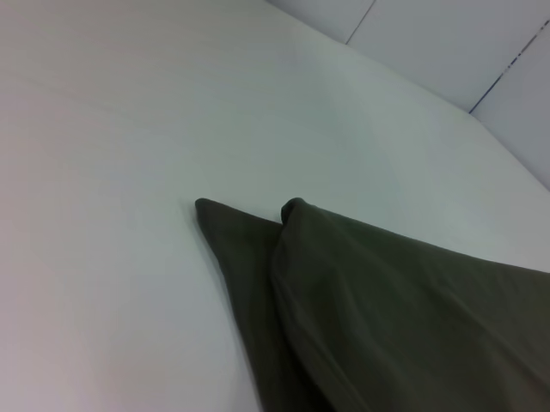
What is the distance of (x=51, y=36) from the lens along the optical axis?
38.8 cm

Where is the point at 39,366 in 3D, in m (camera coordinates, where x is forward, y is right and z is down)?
(0.187, -0.081, 0.056)

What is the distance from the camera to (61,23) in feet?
1.36

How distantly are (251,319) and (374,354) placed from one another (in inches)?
3.15

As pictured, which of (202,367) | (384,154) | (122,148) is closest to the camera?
(202,367)

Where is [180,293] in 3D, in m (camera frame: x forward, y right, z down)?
(0.254, -0.043, 0.041)

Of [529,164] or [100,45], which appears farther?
[529,164]

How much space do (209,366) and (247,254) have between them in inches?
3.46

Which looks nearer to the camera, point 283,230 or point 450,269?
point 283,230

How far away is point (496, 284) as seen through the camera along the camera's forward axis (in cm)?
48.5

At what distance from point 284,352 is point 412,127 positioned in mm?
607

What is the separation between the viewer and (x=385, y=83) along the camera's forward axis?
928mm

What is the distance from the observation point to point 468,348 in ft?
1.20

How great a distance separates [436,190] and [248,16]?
0.37 metres

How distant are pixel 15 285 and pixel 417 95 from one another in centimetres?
92.4

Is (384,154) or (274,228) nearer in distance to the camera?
(274,228)

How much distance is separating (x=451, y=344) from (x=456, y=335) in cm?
1.6

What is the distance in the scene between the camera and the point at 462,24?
3.429 ft

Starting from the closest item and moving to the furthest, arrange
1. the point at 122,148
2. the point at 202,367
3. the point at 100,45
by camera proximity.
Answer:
1. the point at 202,367
2. the point at 122,148
3. the point at 100,45

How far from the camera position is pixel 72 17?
0.43 metres

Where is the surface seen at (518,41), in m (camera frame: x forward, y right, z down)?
(1.111, 0.524, -0.354)

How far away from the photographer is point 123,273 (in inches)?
9.59

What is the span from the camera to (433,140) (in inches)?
31.61
